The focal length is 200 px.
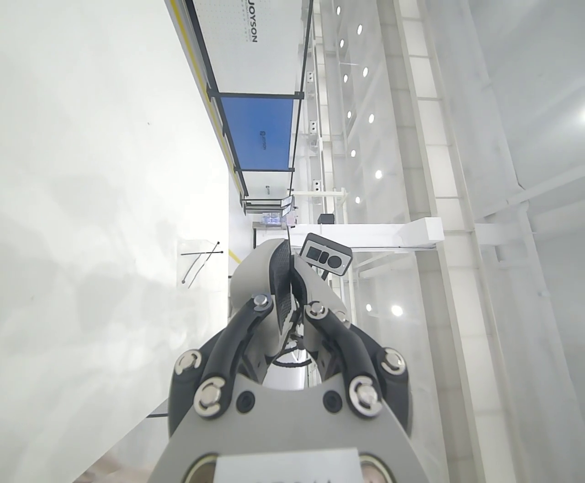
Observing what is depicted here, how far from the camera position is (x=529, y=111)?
254.5 centimetres

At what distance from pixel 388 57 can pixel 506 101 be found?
7.870 feet

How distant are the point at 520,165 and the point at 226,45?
12.091ft

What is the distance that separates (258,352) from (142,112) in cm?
30.9

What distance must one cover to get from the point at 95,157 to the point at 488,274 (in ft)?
13.31

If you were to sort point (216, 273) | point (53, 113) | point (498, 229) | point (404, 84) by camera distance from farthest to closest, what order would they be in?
point (404, 84) > point (498, 229) > point (216, 273) > point (53, 113)

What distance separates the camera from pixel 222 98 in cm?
178.1

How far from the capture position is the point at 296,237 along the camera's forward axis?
10.639ft

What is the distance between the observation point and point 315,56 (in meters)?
5.00

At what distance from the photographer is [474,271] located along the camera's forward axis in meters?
2.96

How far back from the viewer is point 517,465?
7.849 feet

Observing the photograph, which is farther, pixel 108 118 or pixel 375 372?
pixel 108 118

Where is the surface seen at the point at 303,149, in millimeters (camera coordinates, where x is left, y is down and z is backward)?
(-377, -2376, -4880)

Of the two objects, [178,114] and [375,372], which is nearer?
[375,372]

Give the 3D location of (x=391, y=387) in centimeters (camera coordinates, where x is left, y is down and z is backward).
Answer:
(-3.2, 4.3, -6.2)

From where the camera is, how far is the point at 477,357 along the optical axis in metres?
2.66

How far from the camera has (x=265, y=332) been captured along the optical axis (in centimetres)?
8.7

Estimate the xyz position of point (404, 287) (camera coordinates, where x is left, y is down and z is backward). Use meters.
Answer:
(-2.035, 0.681, -3.543)

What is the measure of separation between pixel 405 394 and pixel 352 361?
0.02 metres

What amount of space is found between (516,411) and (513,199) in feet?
8.69

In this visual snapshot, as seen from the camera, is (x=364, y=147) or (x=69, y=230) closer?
(x=69, y=230)

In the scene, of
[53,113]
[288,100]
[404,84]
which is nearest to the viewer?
[53,113]

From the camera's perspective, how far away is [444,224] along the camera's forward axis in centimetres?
309.7
